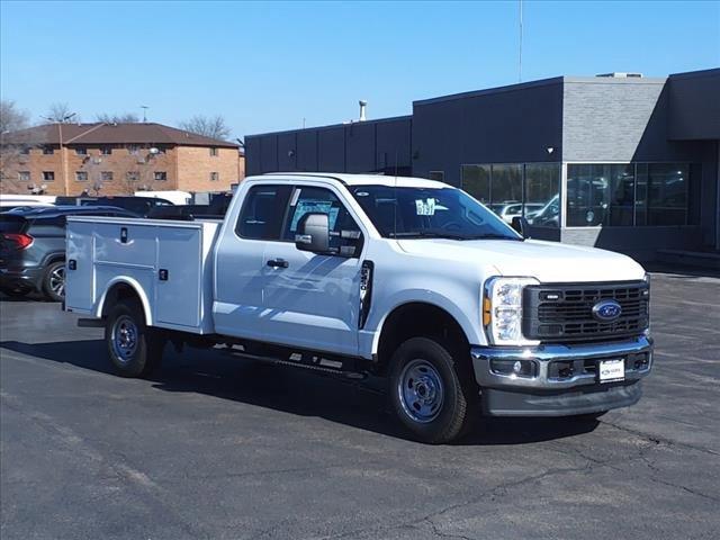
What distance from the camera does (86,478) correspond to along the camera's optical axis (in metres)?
6.46

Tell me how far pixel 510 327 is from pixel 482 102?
2339cm

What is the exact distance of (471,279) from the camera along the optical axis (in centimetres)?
682

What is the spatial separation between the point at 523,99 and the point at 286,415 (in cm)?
2061

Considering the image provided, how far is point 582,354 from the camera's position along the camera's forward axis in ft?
22.3

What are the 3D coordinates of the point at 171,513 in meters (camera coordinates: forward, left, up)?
(5.66, 1.16, -1.51)

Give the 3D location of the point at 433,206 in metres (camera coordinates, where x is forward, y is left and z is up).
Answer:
(8.41, -0.68, 0.58)

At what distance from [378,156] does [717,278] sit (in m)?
17.2

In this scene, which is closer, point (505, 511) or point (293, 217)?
point (505, 511)

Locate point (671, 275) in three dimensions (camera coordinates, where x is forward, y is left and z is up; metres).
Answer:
(22.62, -7.68, -0.13)

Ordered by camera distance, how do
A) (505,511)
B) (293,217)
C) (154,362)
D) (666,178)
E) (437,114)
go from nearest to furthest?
(505,511)
(293,217)
(154,362)
(666,178)
(437,114)

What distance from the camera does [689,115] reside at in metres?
25.7

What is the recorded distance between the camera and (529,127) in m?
27.0

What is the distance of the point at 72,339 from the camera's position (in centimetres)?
1327

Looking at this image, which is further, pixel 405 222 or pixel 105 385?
pixel 105 385

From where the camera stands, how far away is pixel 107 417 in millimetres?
8281

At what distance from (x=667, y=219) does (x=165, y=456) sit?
905 inches

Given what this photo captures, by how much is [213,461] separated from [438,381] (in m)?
1.82

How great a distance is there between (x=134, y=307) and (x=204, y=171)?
218 ft

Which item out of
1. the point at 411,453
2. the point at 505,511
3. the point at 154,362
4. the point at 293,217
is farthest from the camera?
the point at 154,362

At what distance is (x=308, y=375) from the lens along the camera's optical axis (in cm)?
1038

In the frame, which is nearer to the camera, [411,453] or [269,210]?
[411,453]

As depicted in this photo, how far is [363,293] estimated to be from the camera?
759 cm
